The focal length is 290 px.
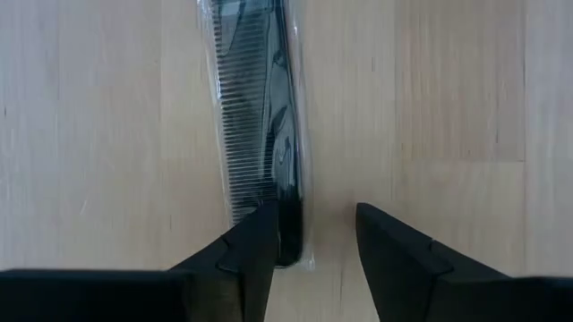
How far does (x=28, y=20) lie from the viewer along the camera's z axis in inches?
4.64

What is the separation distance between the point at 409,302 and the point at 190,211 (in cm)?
8.2

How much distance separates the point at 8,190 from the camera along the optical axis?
0.120m

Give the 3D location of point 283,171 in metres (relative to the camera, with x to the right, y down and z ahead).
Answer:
(-0.002, 0.003, 0.108)

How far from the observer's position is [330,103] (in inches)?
4.20

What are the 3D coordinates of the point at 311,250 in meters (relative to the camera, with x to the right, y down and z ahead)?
(0.008, 0.032, 0.108)

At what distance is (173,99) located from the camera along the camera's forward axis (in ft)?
0.369

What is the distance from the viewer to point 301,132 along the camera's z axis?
10.7 cm

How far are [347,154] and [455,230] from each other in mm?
47

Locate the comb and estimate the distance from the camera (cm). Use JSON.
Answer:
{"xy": [288, 223], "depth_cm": 10.7}

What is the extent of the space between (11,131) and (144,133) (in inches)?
2.31

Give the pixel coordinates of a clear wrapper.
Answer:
[260,116]

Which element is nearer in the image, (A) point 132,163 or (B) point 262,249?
(B) point 262,249

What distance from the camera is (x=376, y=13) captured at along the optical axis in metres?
0.105

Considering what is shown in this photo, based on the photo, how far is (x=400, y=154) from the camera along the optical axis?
0.105m

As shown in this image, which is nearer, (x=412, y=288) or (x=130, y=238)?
(x=412, y=288)

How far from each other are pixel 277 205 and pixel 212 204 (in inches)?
1.07

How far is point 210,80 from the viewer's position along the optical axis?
0.111 meters
